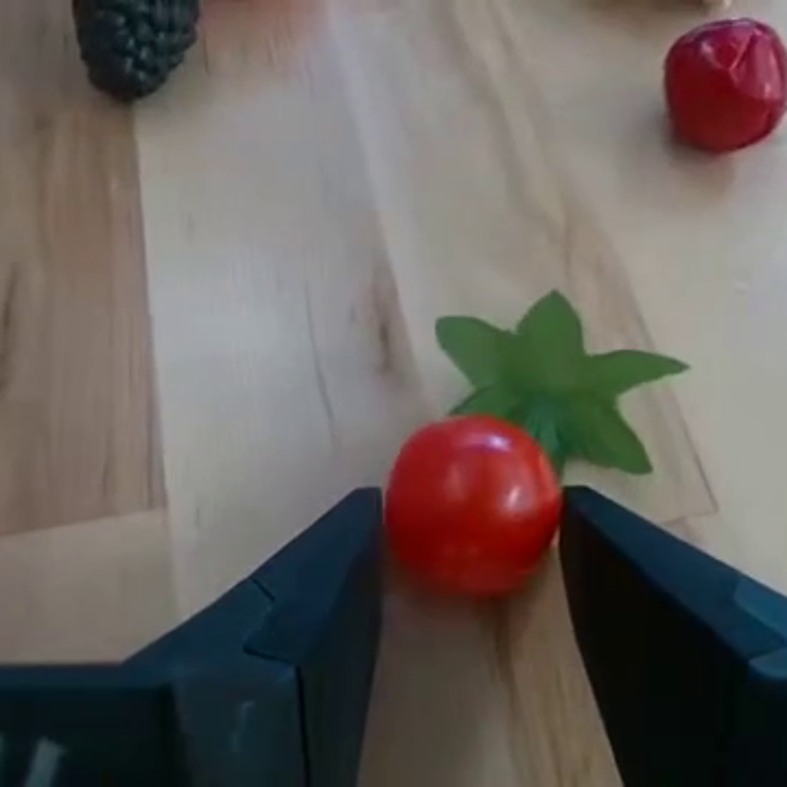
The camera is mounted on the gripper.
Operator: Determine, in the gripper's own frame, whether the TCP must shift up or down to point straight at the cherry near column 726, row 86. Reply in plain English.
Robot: In the tool frame, the vertical direction toward the cherry near column 726, row 86 is up.
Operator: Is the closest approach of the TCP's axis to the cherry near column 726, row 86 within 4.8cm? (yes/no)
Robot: No
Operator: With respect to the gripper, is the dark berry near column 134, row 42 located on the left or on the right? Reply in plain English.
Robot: Should be left.
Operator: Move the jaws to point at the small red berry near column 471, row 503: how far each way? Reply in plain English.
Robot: 0.3cm left and 0.8cm up to line up with the small red berry near column 471, row 503.
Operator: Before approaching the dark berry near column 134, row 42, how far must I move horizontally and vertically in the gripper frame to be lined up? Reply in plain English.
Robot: The sideways and vertical offset from the gripper's axis to the dark berry near column 134, row 42 is 6.4cm left and 7.2cm up.
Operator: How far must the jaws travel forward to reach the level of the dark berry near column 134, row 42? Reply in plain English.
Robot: Around 5.3cm forward.
